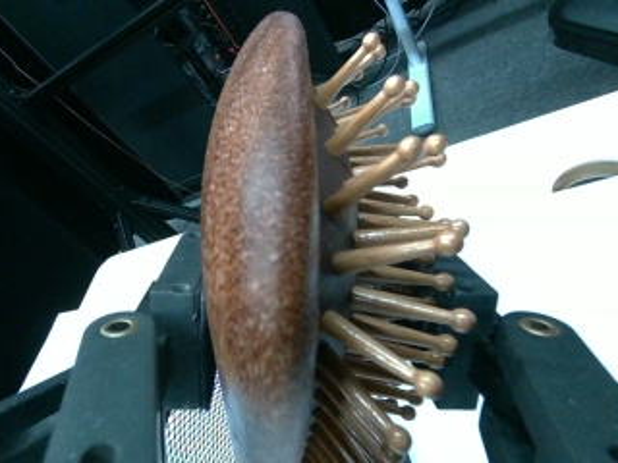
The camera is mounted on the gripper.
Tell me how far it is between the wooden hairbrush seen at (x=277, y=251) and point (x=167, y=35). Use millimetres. 1720 mm
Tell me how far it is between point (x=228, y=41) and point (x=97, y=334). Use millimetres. 1900 mm
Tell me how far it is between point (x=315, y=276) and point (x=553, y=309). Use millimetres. 211 mm
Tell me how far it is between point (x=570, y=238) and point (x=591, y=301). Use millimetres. 40 mm
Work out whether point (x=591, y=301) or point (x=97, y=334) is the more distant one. point (x=591, y=301)
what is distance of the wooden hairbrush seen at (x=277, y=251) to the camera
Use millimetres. 60 mm
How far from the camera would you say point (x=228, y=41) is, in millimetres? 1752 mm
